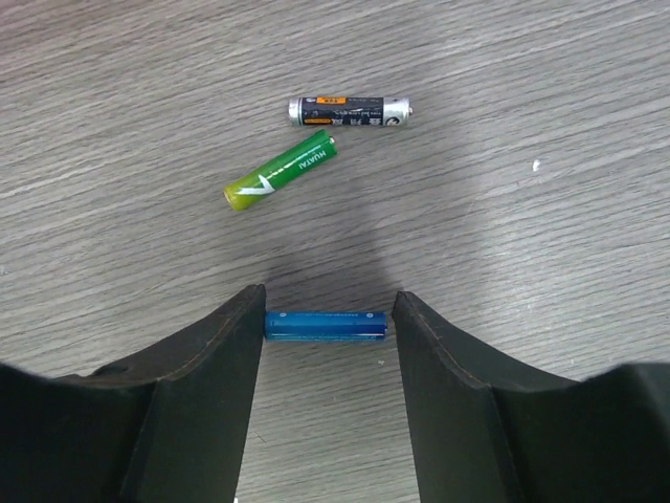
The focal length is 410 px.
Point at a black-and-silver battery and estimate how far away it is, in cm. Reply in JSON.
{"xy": [349, 110], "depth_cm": 14.1}
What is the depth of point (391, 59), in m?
0.15
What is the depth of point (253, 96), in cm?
15.2
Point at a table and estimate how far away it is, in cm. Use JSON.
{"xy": [544, 241], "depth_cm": 14.7}
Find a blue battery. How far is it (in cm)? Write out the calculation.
Pixel: (325, 326)
Edge pixels: (265, 326), (386, 326)
Size in the image = 386 - 265 = 121 px
Real size ≈ 4.3 cm
Distance = focal length * real size / size in the image = 410 * 4.3 / 121 = 14.6 cm
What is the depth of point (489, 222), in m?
0.15
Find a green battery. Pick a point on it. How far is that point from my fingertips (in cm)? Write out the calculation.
Where the fingertips would meet: pixel (328, 300), depth ≈ 14.9 cm
Green battery: pixel (280, 174), depth ≈ 14.4 cm
Ahead = object depth - fingertip depth = 14.4 - 14.9 = -0.5 cm
Right of the fingertips ≈ -1.7 cm
Down from the fingertips ≈ -4.5 cm
Distance = sqrt(ahead^2 + right^2 + down^2) = sqrt((-0.5)^2 + (-1.7)^2 + (-4.5)^2) = 4.8 cm
